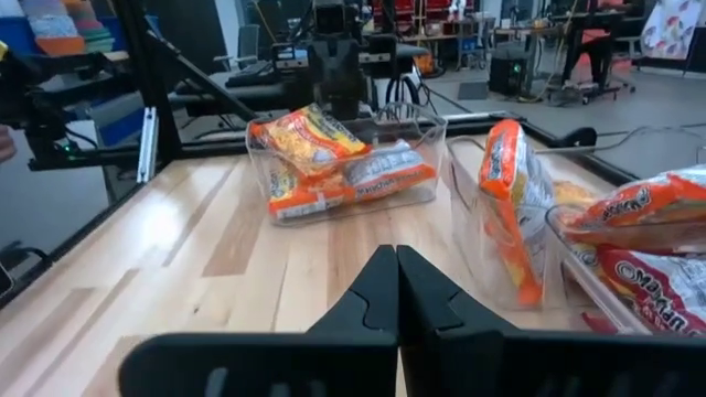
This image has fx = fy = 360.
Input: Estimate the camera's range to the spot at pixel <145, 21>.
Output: 611 mm
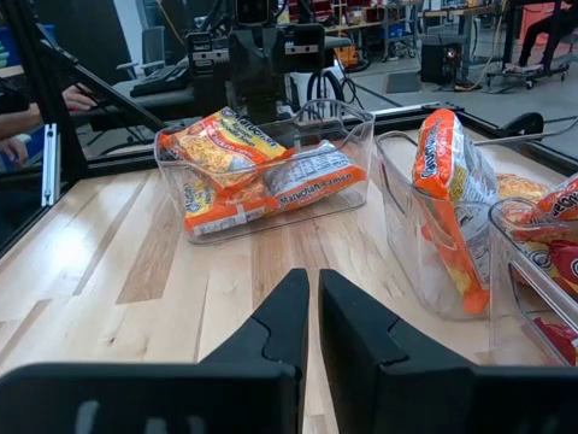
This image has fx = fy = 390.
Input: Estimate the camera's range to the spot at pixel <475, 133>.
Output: 698 mm
